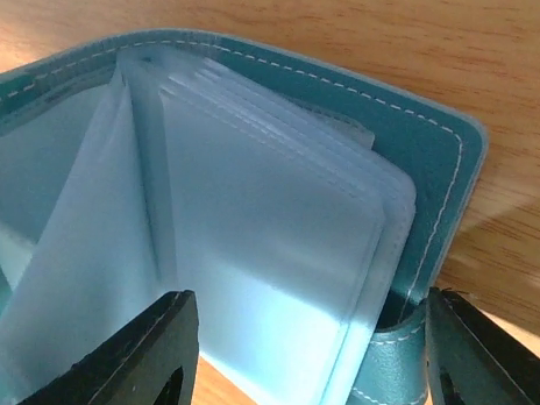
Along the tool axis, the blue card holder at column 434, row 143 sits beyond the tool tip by 7 mm.
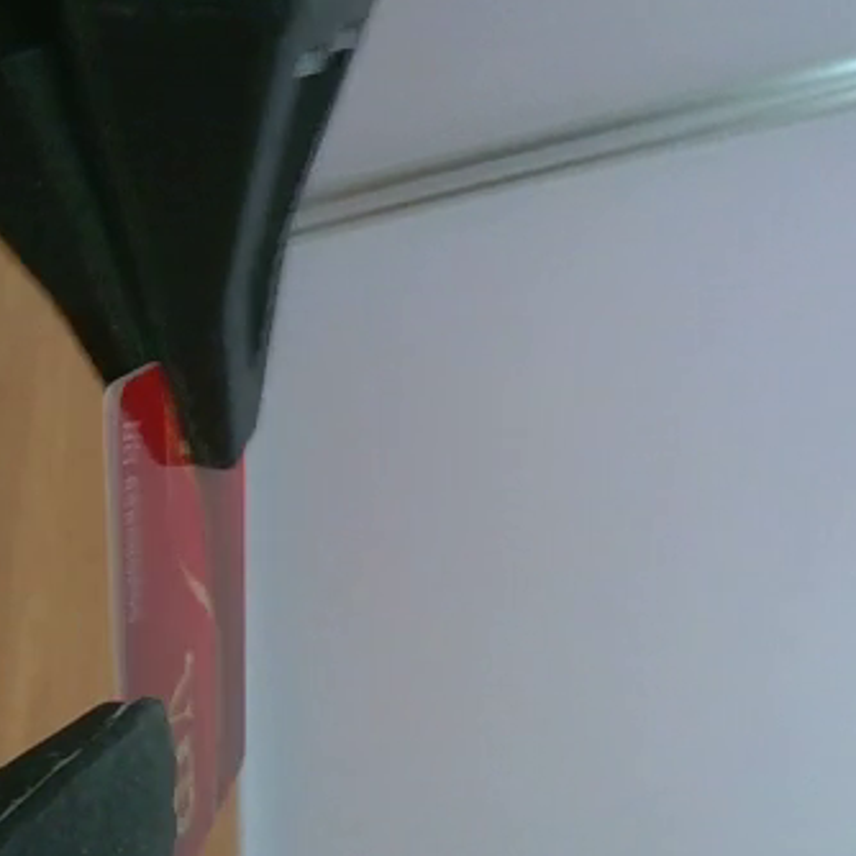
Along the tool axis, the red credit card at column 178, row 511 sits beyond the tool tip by 51 mm.
